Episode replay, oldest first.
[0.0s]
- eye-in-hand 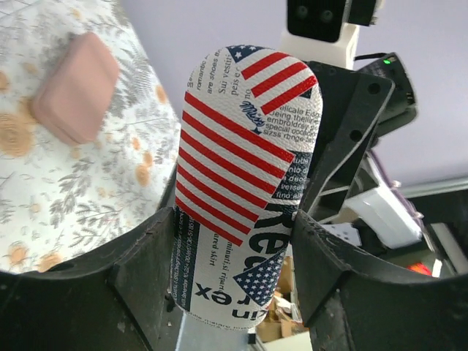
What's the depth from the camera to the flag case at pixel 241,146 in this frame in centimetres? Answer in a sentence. Seen from the camera, the flag case at pixel 241,146 lies at a depth of 11.5 cm.
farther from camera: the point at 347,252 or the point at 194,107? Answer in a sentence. Out of the point at 347,252 and the point at 194,107, the one further from the camera is the point at 194,107.
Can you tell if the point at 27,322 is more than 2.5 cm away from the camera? Yes
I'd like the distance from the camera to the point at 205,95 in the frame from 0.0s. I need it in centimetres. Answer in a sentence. The depth at the point at 205,95 in the frame from 0.0s is 11.2 cm.
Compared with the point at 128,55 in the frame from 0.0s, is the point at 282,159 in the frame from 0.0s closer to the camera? Yes
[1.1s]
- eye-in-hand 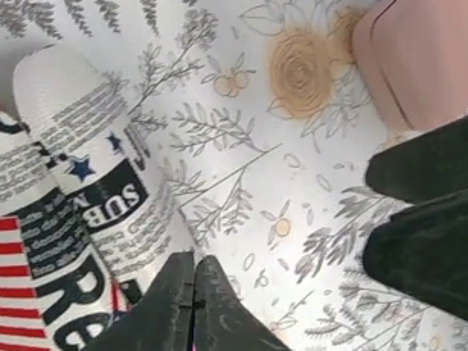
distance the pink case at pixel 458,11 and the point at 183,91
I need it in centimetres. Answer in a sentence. Measured point to point, the pink case at pixel 458,11 and the point at 183,91 are 16.2 cm apart.
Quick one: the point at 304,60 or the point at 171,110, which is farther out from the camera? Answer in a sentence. Between the point at 171,110 and the point at 304,60, the object deeper in the scene is the point at 304,60.
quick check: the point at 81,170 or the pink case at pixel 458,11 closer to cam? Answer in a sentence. In the comparison between the point at 81,170 and the pink case at pixel 458,11, the closer to the camera is the point at 81,170.
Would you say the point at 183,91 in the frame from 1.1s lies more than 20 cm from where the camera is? Yes
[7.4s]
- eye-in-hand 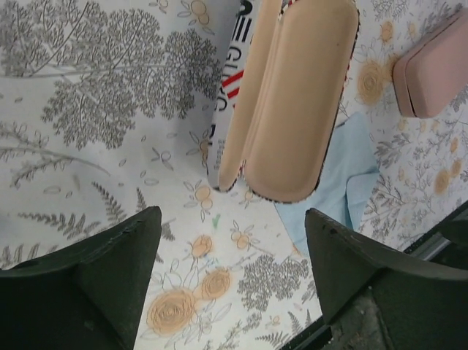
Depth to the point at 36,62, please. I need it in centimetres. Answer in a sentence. The point at 36,62 lies at roughly 15.7 cm from the camera.
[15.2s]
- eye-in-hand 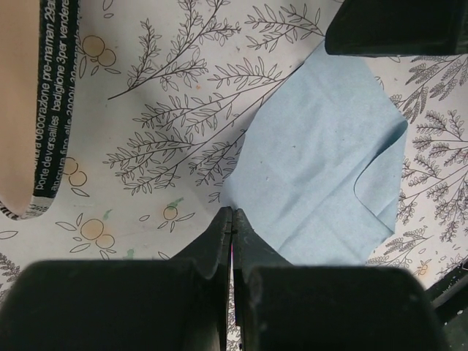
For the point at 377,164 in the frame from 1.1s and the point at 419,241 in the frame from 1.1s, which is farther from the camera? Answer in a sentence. Between the point at 377,164 in the frame from 1.1s and the point at 419,241 in the frame from 1.1s, the more distant from the lens is the point at 377,164 in the frame from 1.1s.
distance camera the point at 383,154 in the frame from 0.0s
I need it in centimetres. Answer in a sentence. As far as I can tell, the point at 383,154 in the frame from 0.0s is 75.0 cm from the camera.
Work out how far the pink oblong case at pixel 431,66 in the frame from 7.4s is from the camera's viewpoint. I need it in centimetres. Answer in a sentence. The camera sees the pink oblong case at pixel 431,66 in the frame from 7.4s at a depth of 29.6 cm.
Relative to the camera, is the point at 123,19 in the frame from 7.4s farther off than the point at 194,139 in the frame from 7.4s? No
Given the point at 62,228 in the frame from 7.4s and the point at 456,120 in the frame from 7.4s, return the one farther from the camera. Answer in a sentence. Between the point at 62,228 in the frame from 7.4s and the point at 456,120 in the frame from 7.4s, the object deeper in the scene is the point at 456,120 in the frame from 7.4s.
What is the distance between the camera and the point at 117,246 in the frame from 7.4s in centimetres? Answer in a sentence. Along the camera's viewing axis, the point at 117,246 in the frame from 7.4s is 9.6 cm out.
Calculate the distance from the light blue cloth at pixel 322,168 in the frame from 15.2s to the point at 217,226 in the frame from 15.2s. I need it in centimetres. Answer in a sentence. The vector from the light blue cloth at pixel 322,168 in the frame from 15.2s to the point at 217,226 in the frame from 15.2s has a length of 9.1 cm.
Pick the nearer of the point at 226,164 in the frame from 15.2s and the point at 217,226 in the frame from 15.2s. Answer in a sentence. Weighing the point at 226,164 in the frame from 15.2s against the point at 217,226 in the frame from 15.2s for camera distance, the nearer is the point at 217,226 in the frame from 15.2s.
